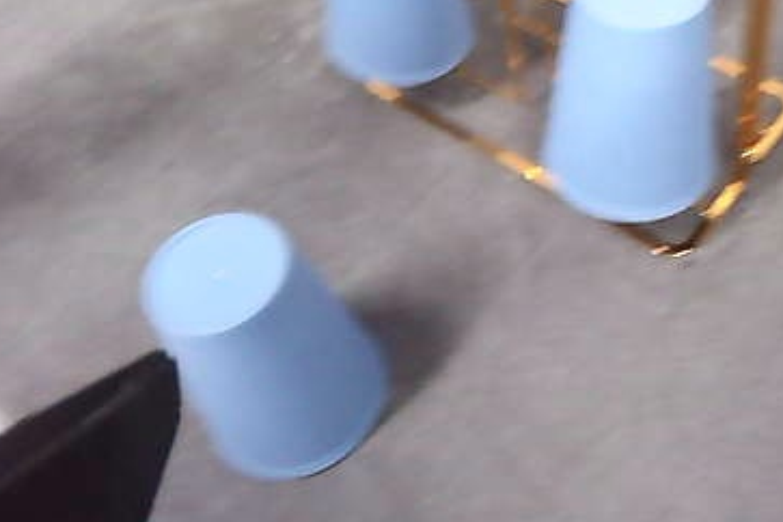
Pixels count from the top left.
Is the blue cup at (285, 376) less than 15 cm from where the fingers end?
no

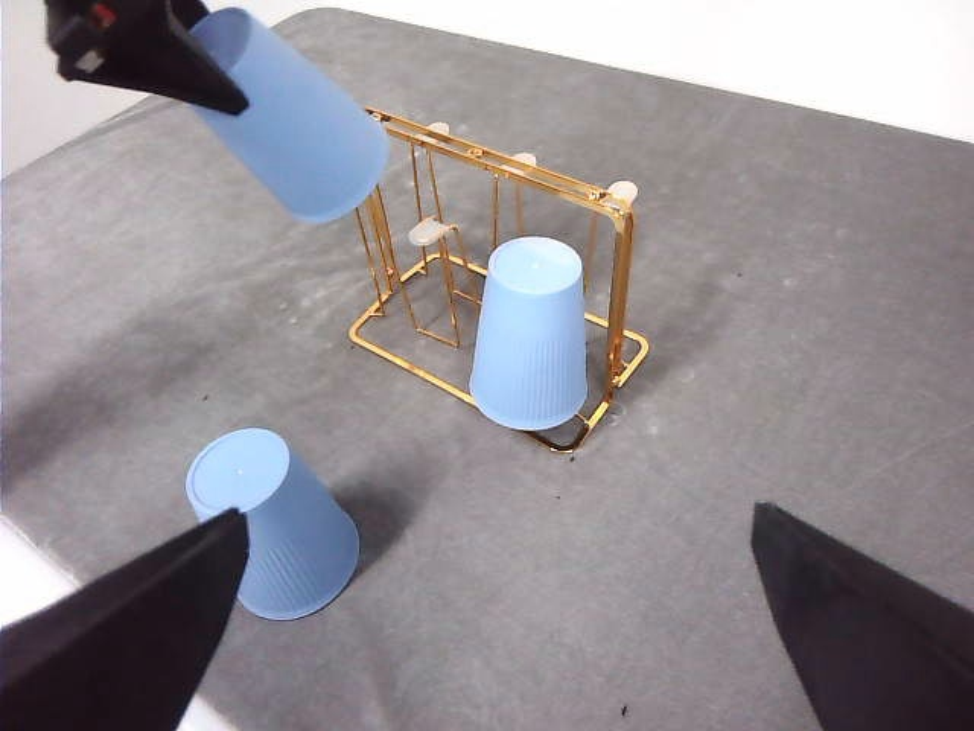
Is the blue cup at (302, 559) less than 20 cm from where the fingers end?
no

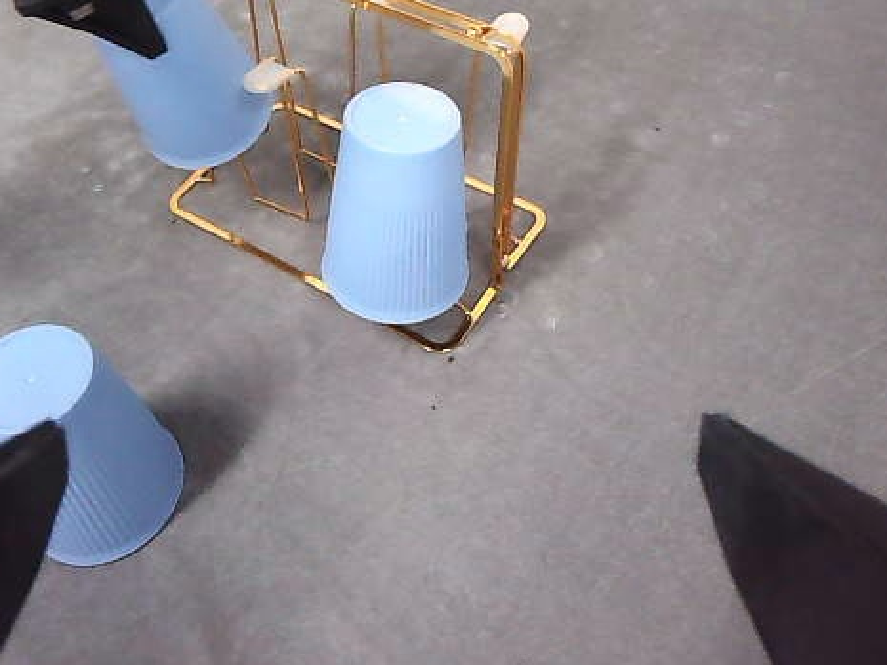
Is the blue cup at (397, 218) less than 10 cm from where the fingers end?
no

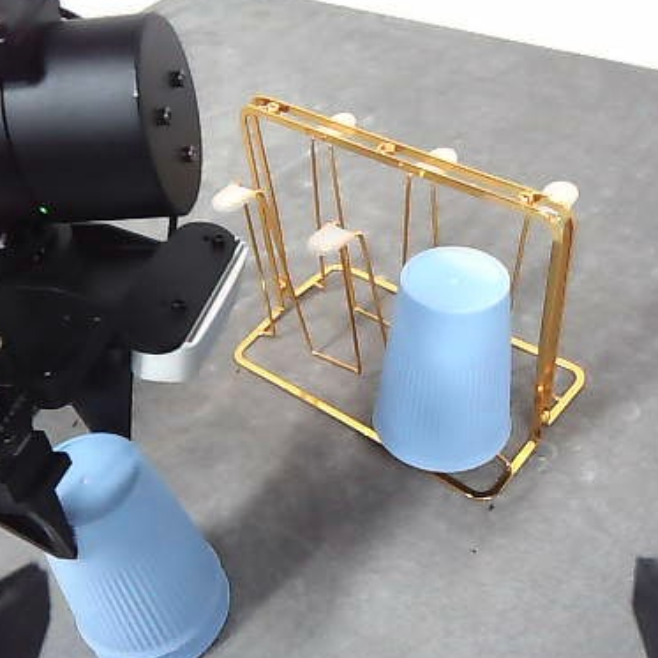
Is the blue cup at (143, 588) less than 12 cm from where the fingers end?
no

